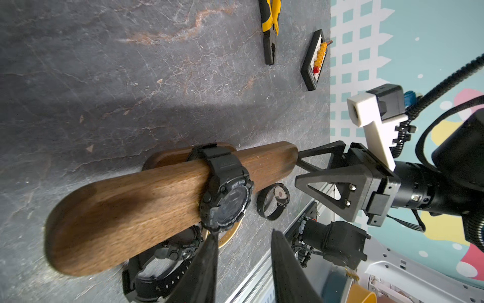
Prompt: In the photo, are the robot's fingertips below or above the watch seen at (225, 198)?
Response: Below

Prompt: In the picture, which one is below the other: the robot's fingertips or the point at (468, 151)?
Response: The robot's fingertips

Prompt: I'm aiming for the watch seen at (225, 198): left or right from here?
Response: Left

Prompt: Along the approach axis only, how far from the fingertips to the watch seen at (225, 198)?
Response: About 4cm

